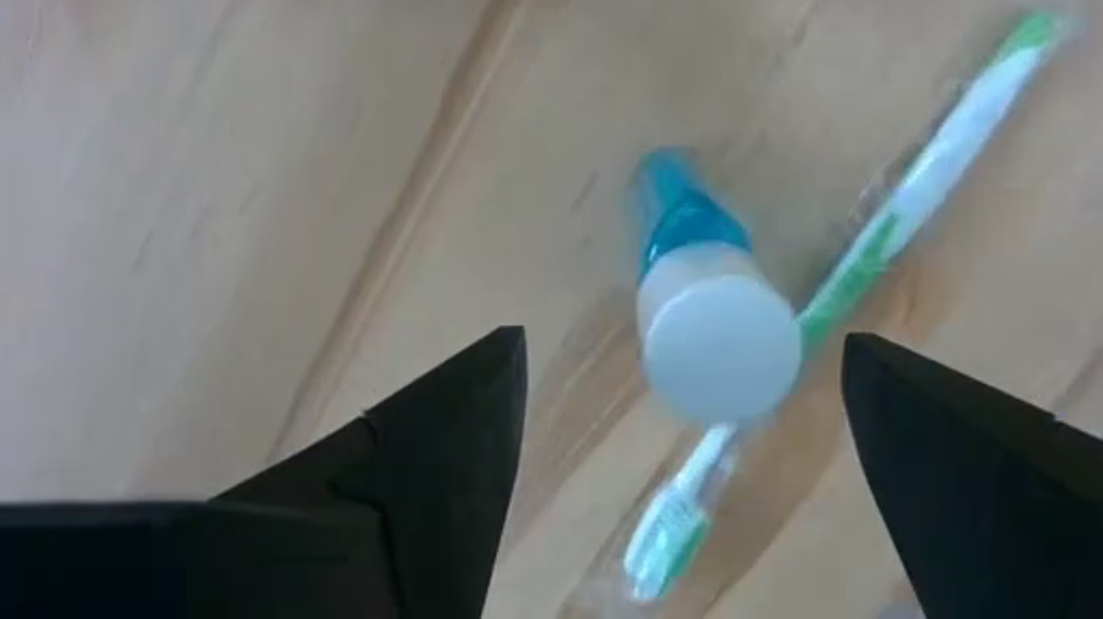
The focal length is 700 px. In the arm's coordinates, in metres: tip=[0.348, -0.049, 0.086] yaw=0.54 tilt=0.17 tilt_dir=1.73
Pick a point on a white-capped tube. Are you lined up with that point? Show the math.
White-capped tube: at (700, 309)
Where the gripper would land: (688, 359)
Offset right in the image ≈ 0.001 m
Offset up in the image ≈ 0.010 m
Image right, in the arm's axes = (cos(yaw), sin(yaw)) = (cos(0.54), sin(0.54)) = (0.858, 0.514)
Image up, in the arm's axes = (-sin(yaw), cos(yaw)) = (-0.514, 0.858)
Move = offset right · image right + offset up · image up = 0.001 · (0.858, 0.514) + 0.010 · (-0.514, 0.858) = (-0.004, 0.009) m
New position = tip + move = (0.348, -0.049) + (-0.004, 0.009) = (0.344, -0.040) m
Length of the move = √((-0.004)² + 0.009²) = 0.010 m
Lined up (within 0.02 m)? 0.010 < 0.02, so yes
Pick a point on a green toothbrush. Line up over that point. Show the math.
Green toothbrush: at (877, 253)
Where the gripper would land: (688, 359)
Offset right in the image ≈ 0.061 m
Offset up in the image ≈ 0.001 m
Image right, in the arm's axes = (cos(yaw), sin(yaw)) = (cos(0.54), sin(0.54)) = (0.858, 0.514)
Image up, in the arm's axes = (-sin(yaw), cos(yaw)) = (-0.514, 0.858)
Move = offset right · image right + offset up · image up = 0.061 · (0.858, 0.514) + 0.001 · (-0.514, 0.858) = (0.052, 0.032) m
New position = tip + move = (0.348, -0.049) + (0.052, 0.032) = (0.400, -0.017) m
Length of the move = √(0.052² + 0.032²) = 0.061 m
Lined up to begin with (within 0.02 m)? 0.061 ≥ 0.02, so no
